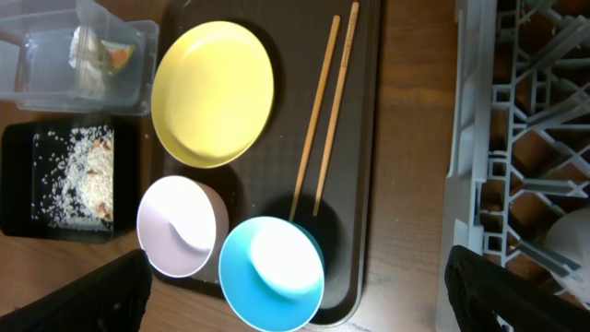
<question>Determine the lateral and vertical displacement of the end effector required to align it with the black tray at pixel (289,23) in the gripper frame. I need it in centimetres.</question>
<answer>left 0.5, up 7.7</answer>
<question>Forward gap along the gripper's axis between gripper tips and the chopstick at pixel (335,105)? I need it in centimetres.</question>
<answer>25.4</answer>
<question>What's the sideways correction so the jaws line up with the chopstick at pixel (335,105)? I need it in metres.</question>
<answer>right 0.045</answer>
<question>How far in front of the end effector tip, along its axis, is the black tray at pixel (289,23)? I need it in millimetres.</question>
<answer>321</answer>
